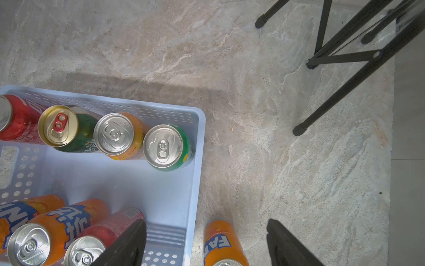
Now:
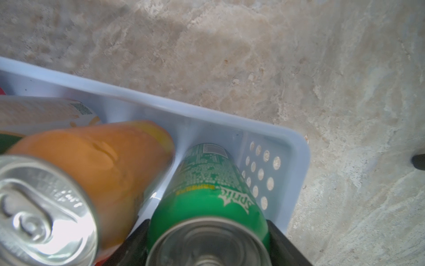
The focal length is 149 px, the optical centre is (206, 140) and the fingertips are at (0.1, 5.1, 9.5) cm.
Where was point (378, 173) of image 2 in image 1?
[277, 142]
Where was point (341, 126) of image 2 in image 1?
[247, 119]
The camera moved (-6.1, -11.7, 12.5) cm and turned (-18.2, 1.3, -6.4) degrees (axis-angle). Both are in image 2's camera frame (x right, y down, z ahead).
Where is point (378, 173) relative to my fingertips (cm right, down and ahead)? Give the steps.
Same point in image 1: (277, 142)
Lens distortion: small
With the camera's turn undone = (277, 142) rotated by (18.2, -1.3, 6.4) degrees = (278, 102)
Disparity in x = 278 - 378 = -100 px
Pixels from centre = 278 - 206 = 72 px
Depth = (focal length * move right - pixels from centre * move ahead) / disparity = (149 * (-6.1) - 72 * 12.5) / (-100) = (-908.9 - 900) / (-100) = -1808.9 / (-100) = 18.1 cm
Right of the camera: about 21.0 cm
Down from the camera: about 3.6 cm
Offset = (right, down, depth) - fingertips = (21.0, 3.6, 18.1) - (0.1, 5.1, 9.5) = (20.9, -1.5, 8.6) cm
Would closing now pinch that exact spot? no
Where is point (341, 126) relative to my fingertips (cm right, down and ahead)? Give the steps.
Same point in image 1: (247, 119)
Lens distortion: small
With the camera's turn undone = (247, 119) rotated by (18.2, -1.3, 6.4) degrees = (252, 72)
Disparity in x = 252 - 341 = -89 px
Pixels from centre = 252 - 206 = 46 px
Depth = (focal length * move right - pixels from centre * move ahead) / disparity = (149 * (-6.1) - 46 * 12.5) / (-89) = (-908.9 - 575) / (-89) = -1483.9 / (-89) = 16.7 cm
Right of the camera = (x - centre x) * depth / focal length = (341 - 206) * 16.7 / 149 = 15.1 cm
Down from the camera = (y - centre y) * depth / focal length = (126 - 140) * 16.7 / 149 = -1.6 cm
Offset = (right, down, depth) - fingertips = (15.1, -1.6, 16.7) - (0.1, 5.1, 9.5) = (15.0, -6.7, 7.2) cm
Would closing now pinch that exact spot? no
